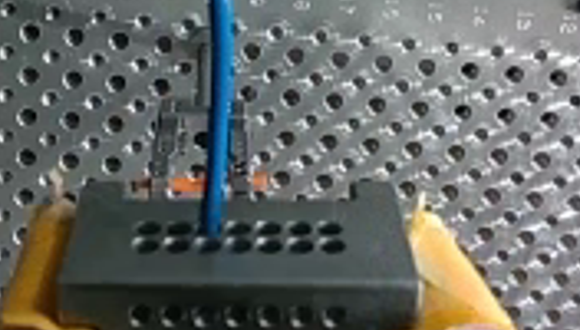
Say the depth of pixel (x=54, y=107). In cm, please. Around 44.7 cm
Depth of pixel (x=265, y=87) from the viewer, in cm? Around 45.1 cm
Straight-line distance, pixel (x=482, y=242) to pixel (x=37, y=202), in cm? Around 21.3 cm
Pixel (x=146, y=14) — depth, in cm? Around 43.5 cm
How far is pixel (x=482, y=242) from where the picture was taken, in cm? Around 48.8 cm
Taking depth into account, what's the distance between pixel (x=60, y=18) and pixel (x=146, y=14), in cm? Around 3.8 cm
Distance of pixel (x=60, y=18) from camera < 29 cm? No
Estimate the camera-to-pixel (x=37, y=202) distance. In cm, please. Around 45.9 cm
